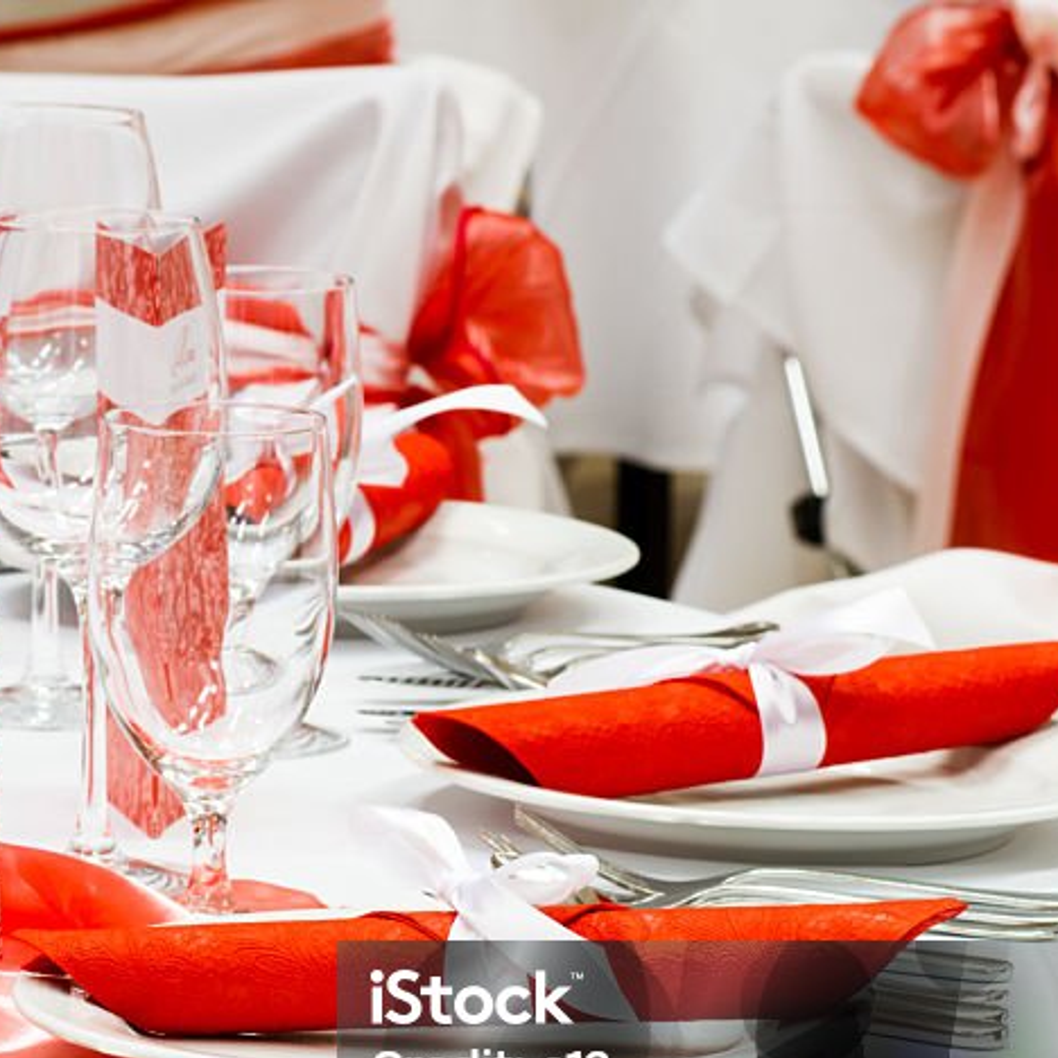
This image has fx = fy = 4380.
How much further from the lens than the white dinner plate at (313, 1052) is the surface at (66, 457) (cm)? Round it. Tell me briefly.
27 cm behind.

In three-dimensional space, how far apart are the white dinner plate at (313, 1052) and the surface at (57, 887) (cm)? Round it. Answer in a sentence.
I get 21 cm.

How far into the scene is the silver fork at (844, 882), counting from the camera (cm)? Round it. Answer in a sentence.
The silver fork at (844, 882) sits about 146 cm away.

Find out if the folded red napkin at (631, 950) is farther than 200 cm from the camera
No.

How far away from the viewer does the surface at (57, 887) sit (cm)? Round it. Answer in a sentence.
Its depth is about 149 cm.

